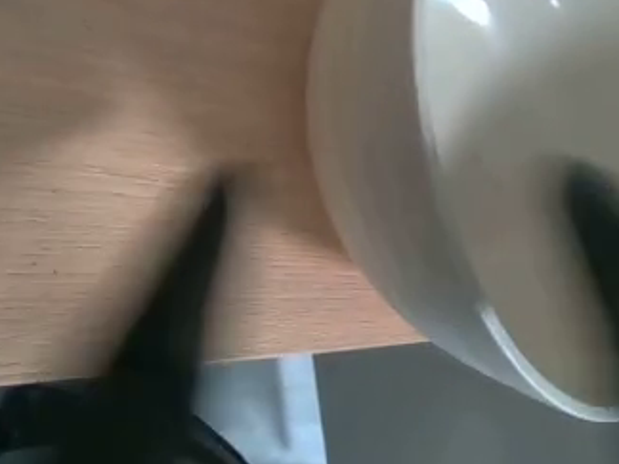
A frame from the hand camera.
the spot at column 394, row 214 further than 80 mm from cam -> yep
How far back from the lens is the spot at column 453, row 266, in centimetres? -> approx. 10.4 cm
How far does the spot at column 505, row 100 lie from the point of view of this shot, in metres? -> approx. 0.193 m
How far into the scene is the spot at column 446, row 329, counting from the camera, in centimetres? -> approx. 12.1 cm
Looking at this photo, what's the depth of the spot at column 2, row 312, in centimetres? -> approx. 12.9 cm
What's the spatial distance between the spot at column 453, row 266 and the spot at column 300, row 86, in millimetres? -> approx. 79 mm
